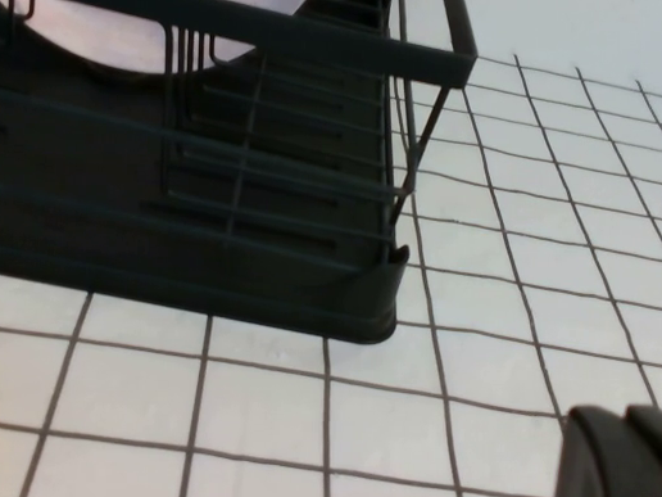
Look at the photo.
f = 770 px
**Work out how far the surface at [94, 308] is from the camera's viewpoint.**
29.3 cm

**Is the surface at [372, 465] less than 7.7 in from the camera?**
no

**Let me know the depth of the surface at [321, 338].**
31.0 cm

